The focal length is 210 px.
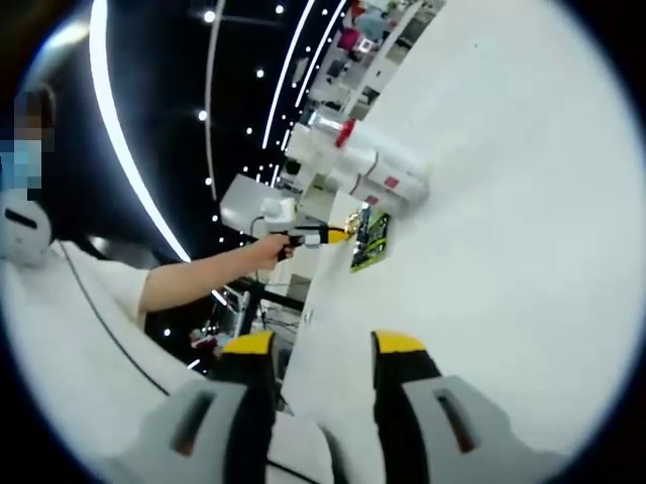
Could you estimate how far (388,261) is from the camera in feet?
0.906

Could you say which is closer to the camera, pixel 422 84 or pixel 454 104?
pixel 454 104

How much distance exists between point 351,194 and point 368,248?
107 mm

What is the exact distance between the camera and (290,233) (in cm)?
44.1

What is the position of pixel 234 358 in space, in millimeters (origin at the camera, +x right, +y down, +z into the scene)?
(-38, 50, 72)

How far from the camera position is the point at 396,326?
0.203 metres

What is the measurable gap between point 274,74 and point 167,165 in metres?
3.247

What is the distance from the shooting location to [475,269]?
0.134m

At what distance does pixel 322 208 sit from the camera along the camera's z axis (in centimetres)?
387.4

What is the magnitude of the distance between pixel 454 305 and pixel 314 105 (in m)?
6.029

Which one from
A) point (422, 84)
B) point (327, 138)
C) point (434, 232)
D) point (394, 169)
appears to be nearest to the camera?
point (434, 232)

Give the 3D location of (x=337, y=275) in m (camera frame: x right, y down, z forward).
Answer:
(0.028, 0.079, 0.451)

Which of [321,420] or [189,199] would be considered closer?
[321,420]

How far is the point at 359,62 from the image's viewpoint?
246.0 cm

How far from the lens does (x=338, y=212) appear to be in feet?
2.227

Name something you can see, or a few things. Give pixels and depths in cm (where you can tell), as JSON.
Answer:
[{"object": "table", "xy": [525, 252]}, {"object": "green sachet", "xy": [371, 240], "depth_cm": 34.0}, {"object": "white tubes", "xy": [368, 166], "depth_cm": 22.4}, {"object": "gold sachet", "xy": [355, 222]}]

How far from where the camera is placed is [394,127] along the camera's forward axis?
446 millimetres

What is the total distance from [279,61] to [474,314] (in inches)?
212.66
